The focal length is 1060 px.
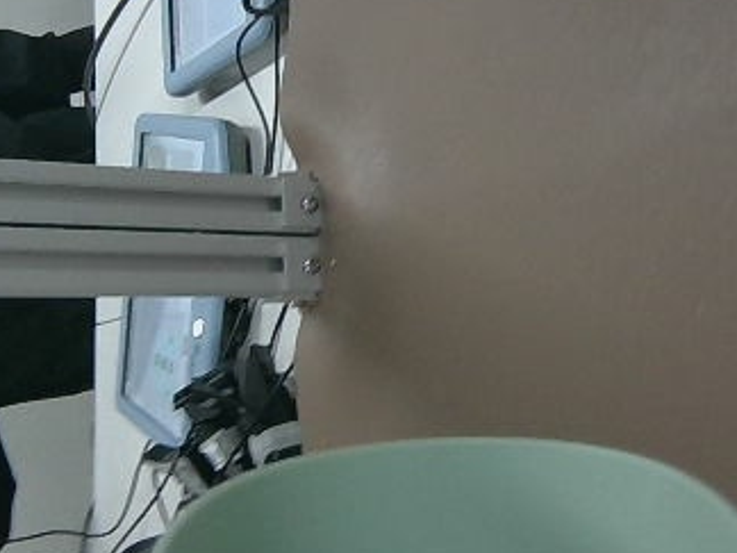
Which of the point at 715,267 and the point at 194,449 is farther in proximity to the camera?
the point at 194,449

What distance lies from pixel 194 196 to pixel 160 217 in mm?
21

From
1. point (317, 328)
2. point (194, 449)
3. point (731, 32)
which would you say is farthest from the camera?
point (194, 449)

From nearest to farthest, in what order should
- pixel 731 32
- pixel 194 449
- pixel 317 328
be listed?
pixel 731 32
pixel 317 328
pixel 194 449

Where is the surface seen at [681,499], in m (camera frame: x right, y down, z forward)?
(0.060, 0.043, 0.207)

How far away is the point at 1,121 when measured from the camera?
1441 mm

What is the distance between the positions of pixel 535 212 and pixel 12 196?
243mm

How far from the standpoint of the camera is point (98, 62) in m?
1.26

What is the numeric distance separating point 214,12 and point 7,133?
63.4 cm

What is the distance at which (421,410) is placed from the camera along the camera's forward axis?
19.57 inches

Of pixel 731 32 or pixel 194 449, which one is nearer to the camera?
pixel 731 32

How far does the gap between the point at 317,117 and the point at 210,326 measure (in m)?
0.35

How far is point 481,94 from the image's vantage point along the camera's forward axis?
0.46m

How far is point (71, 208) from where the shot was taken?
1.669 feet

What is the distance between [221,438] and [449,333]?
0.39 metres

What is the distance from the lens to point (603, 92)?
1.298 ft

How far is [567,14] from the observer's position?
412 mm

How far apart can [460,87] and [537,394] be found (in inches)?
5.56

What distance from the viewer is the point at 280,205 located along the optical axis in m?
0.57

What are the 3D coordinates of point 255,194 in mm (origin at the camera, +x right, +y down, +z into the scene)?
(-60, -44, 559)

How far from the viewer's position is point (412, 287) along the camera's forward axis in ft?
1.66

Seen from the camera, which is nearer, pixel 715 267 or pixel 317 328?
pixel 715 267

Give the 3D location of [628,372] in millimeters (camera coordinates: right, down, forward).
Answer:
(94, 34, 386)
